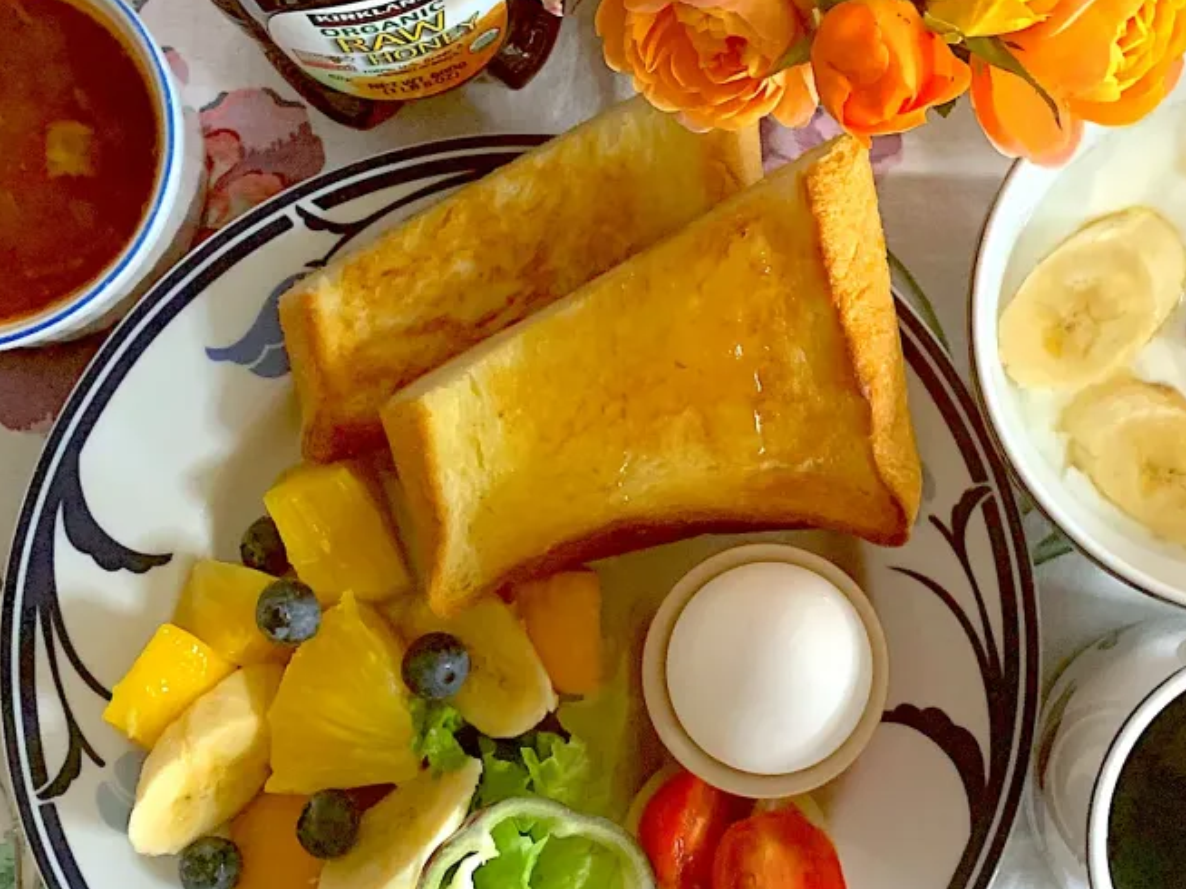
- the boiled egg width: 4.4 cm
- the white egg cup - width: 5.2 cm
